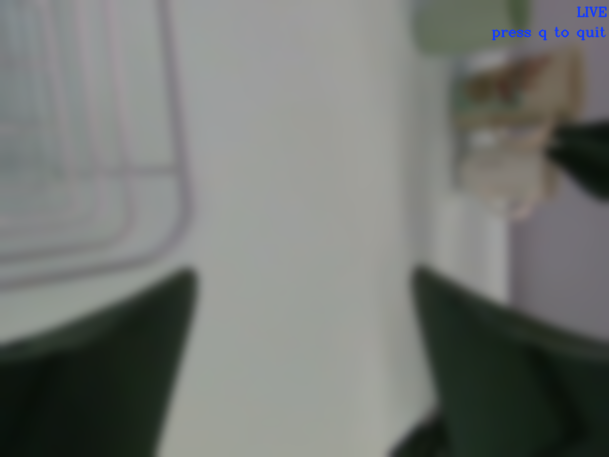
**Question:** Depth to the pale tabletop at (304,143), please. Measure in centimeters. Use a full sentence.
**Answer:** The z-distance from the camera to the pale tabletop at (304,143) is 32.4 centimetres.

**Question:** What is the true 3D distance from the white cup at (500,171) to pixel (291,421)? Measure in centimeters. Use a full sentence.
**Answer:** A string stretched from the white cup at (500,171) to pixel (291,421) would measure 39.5 centimetres.

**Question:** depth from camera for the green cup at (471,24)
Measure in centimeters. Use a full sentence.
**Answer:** By my estimate, the green cup at (471,24) is 39.3 centimetres from the camera.

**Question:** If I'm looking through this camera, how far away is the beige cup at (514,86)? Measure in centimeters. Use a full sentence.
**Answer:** The beige cup at (514,86) has a depth from the camera of 44.6 centimetres.

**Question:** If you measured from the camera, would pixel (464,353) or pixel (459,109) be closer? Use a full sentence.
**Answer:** Between pixel (459,109) and pixel (464,353), the nearer to the camera turns out to be pixel (464,353).

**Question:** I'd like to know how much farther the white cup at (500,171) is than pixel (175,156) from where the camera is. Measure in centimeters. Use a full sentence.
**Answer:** From the camera, the white cup at (500,171) is more distant than pixel (175,156) by 24.0 centimetres.

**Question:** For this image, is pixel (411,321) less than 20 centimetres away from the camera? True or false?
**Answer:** False.

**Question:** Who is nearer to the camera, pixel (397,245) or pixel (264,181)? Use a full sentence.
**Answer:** Out of pixel (397,245) and pixel (264,181), closest to the camera is pixel (264,181).

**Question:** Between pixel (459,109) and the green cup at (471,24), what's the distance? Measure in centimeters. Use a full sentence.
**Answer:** The Euclidean distance from pixel (459,109) to the green cup at (471,24) measures 12.7 centimetres.

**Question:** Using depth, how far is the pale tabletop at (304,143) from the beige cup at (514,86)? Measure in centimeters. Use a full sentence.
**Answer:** The pale tabletop at (304,143) and the beige cup at (514,86) are 29.8 centimetres apart.

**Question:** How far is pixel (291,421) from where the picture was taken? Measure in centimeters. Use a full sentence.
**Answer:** The camera sees pixel (291,421) at a depth of 33.9 centimetres.

